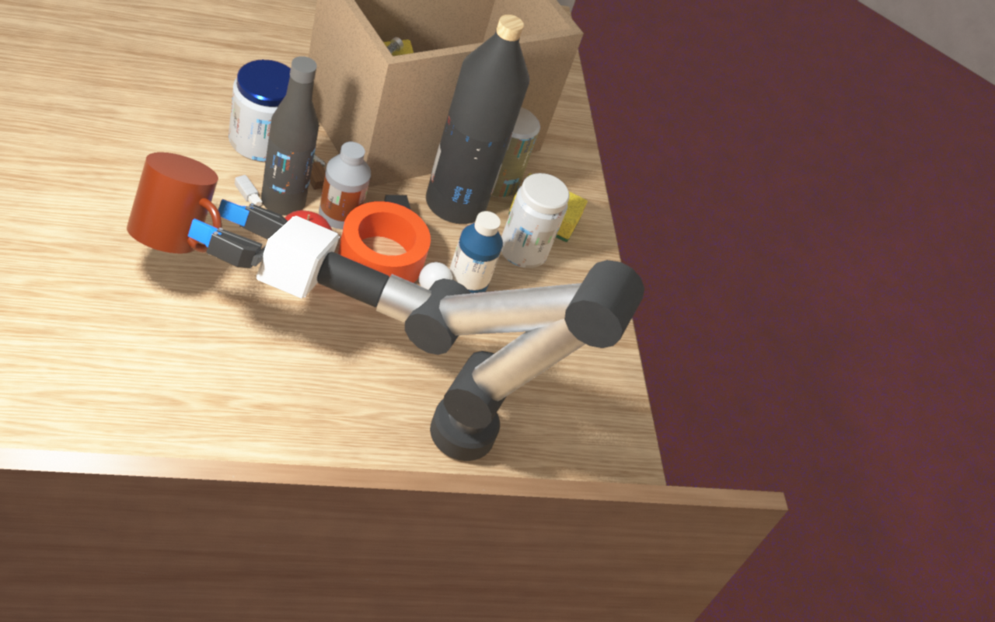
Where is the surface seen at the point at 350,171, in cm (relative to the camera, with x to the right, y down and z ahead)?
(-18.7, -17.8, 150.2)

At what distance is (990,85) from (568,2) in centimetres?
190.6

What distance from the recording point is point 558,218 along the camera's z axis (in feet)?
5.035

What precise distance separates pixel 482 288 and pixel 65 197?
540 mm

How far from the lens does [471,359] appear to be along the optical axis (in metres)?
1.339

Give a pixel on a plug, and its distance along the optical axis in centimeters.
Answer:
(247, 190), 155.2 centimeters

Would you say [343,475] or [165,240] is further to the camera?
[165,240]

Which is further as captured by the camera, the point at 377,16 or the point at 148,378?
the point at 377,16

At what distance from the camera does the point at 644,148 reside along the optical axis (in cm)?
284.3

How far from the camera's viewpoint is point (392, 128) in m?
1.560

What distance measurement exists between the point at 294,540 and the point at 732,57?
2398mm

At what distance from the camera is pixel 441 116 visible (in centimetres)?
159.0

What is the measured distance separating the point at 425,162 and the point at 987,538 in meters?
1.428

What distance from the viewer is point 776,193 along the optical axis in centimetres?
285.8

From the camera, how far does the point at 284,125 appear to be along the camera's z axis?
4.753ft

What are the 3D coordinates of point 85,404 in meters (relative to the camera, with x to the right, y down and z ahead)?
(-0.457, 0.104, 1.306)

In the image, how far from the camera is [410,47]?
1.668 meters

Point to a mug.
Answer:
[172,203]

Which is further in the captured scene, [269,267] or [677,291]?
[677,291]
